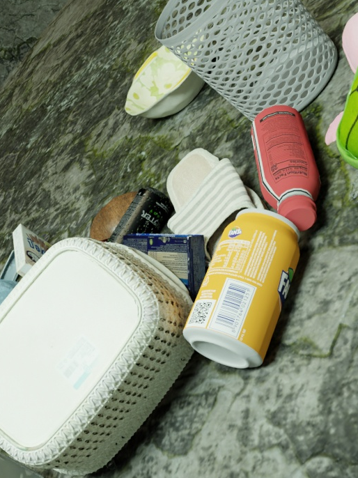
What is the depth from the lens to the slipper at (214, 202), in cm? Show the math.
Opposite edges: (197, 148), (209, 259)
Physical size across the line of sight ≈ 14.0 cm
Apparent size = √((209 − 197)² + (259 − 148)²) = 112 px
Focal length ≈ 640 px
Distance from the camera = focal length × physical size / apparent size = 640 × 14.0 / 112 = 80.0 cm
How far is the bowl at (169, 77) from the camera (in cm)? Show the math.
Opposite edges: (177, 56), (128, 114)
Physical size across the line of sight ≈ 13.1 cm
Apparent size = √((177 − 128)² + (114 − 56)²) = 76 px
Distance from the camera = focal length × physical size / apparent size = 640 × 13.1 / 76 = 110.3 cm
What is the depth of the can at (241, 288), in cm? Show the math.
Opposite edges: (271, 211), (216, 362)
Physical size across the line of sight ≈ 15.6 cm
Apparent size = √((271 − 216)² + (362 − 211)²) = 161 px
Distance from the camera = focal length × physical size / apparent size = 640 × 15.6 / 161 = 62.0 cm
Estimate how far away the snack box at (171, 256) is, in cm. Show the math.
Opposite edges: (123, 236), (197, 293)
Physical size across the line of sight ≈ 11.3 cm
Apparent size = √((197 − 123)² + (293 − 236)²) = 93 px
Distance from the camera = focal length × physical size / apparent size = 640 × 11.3 / 93 = 77.8 cm
